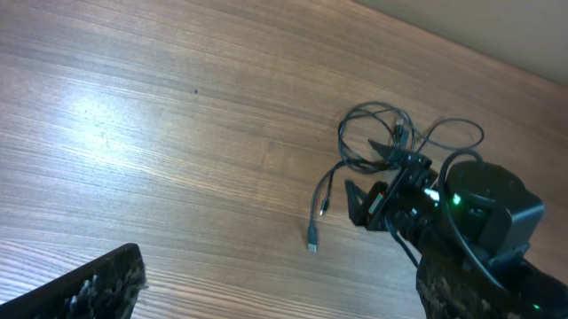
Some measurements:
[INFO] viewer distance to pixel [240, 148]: 43.9 cm.
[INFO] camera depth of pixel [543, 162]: 55.9 cm.
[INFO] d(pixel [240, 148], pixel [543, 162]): 58.7 cm.
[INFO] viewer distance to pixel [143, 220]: 40.1 cm.
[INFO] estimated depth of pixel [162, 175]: 41.2 cm.
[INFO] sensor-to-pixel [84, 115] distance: 39.9 cm.
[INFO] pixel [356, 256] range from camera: 46.1 cm.
